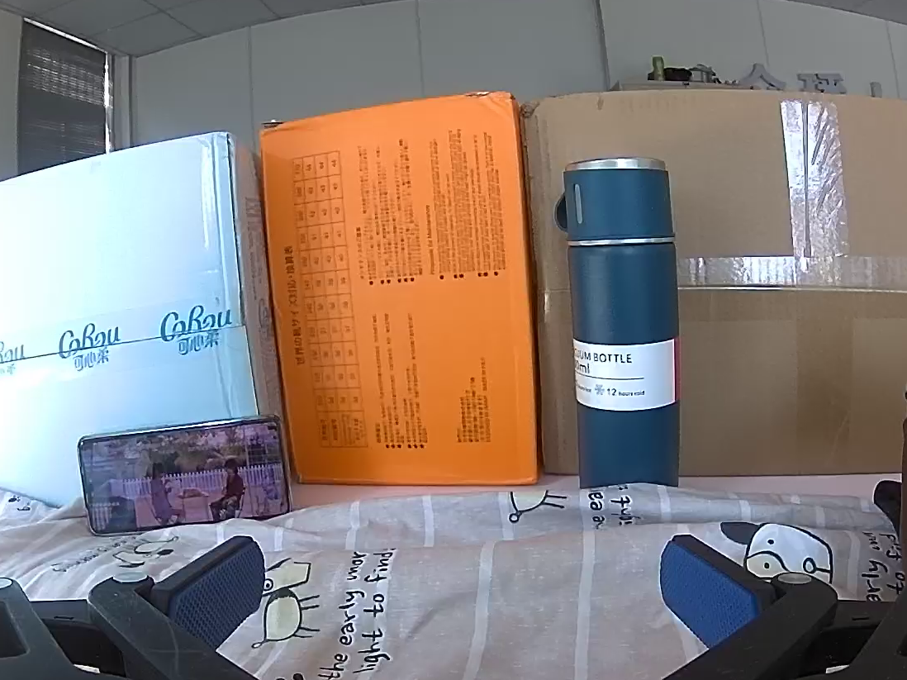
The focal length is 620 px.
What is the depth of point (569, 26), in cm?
349.0
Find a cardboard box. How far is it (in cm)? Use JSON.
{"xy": [852, 237], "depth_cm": 35.7}
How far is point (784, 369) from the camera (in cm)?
39.4
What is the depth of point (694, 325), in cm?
40.2
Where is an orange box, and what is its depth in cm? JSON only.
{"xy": [394, 211], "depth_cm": 42.5}
